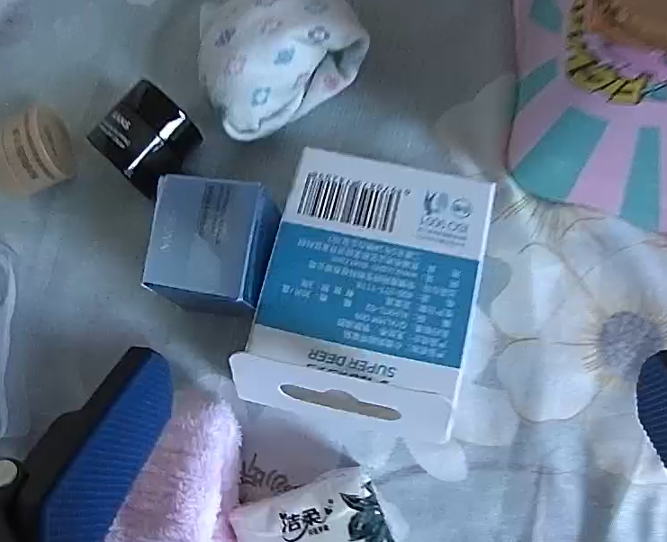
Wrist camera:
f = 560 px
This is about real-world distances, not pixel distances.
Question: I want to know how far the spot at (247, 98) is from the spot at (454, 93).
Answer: approx. 8.2 cm

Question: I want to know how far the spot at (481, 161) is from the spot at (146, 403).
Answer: approx. 14.4 cm

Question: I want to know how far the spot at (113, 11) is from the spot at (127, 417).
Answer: approx. 18.5 cm

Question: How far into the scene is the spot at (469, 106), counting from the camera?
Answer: approx. 20.3 cm

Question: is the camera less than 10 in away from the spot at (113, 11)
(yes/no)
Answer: yes

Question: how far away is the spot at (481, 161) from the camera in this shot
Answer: approx. 19.3 cm

